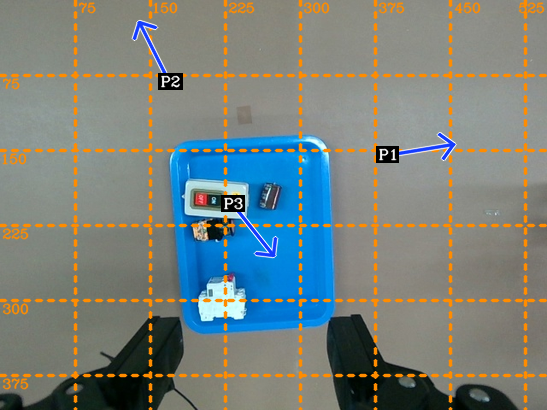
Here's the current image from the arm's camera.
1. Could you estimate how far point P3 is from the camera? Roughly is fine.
59 centimetres
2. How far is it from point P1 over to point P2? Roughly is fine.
57 centimetres
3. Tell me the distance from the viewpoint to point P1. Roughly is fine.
58 centimetres
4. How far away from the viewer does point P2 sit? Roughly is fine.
54 centimetres
